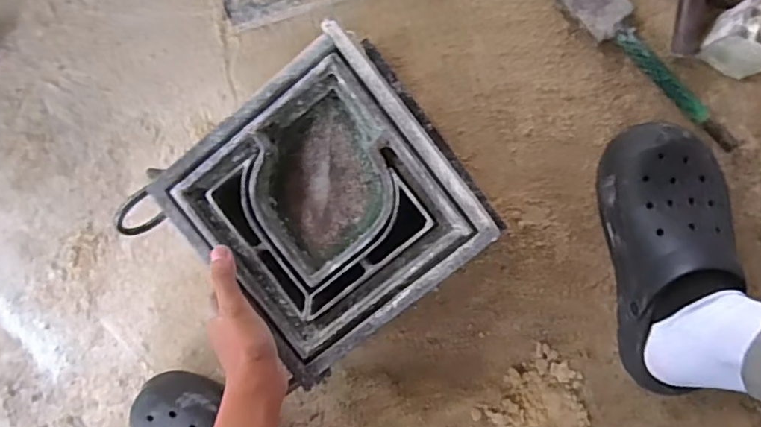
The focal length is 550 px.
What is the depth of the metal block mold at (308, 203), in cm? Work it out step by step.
Edges: (120, 233), (353, 33)
Real size ≈ 27.7 cm
Size in the image = √((353 - 120)² + (233 - 33)²) = 307 px
Depth = focal length · real size / size in the image = 550 · 27.7 / 307 = 49.6 cm
